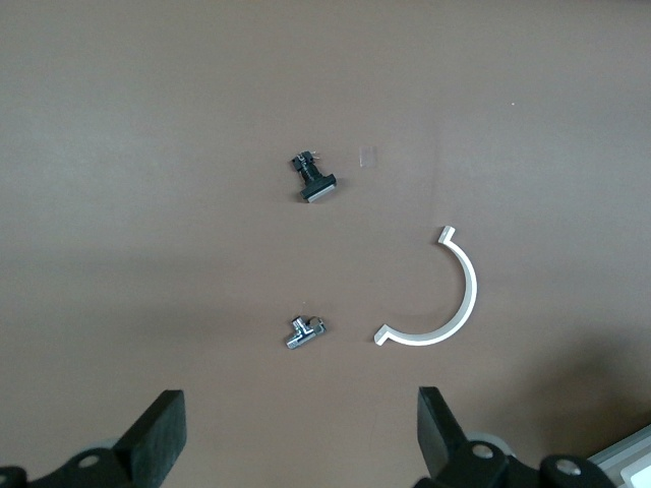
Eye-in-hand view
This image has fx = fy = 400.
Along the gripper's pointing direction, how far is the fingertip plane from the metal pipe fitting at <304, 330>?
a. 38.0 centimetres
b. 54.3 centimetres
a. 38.0 centimetres
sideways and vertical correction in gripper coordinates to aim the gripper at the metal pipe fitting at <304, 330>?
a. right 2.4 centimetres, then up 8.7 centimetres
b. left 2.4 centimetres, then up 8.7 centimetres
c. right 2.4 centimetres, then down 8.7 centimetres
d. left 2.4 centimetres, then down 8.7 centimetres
d. left 2.4 centimetres, then down 8.7 centimetres
